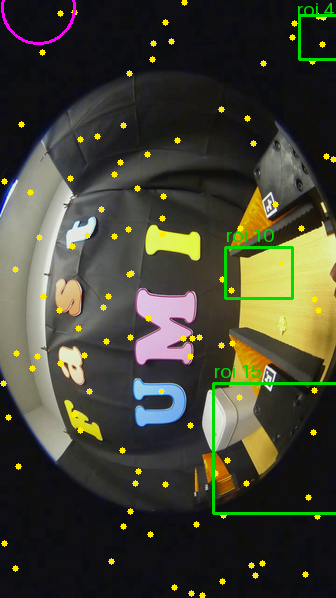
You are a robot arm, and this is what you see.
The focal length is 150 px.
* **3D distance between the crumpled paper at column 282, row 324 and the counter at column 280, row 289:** 14 centimeters
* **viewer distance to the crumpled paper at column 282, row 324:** 41 centimeters
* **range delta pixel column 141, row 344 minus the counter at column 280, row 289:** 23 centimeters
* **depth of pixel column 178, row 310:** 71 centimeters
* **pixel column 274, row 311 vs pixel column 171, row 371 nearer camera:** pixel column 274, row 311
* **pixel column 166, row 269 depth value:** 72 centimeters
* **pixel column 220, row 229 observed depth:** 78 centimeters
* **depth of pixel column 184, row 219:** 75 centimeters
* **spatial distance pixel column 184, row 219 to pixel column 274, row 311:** 69 centimeters
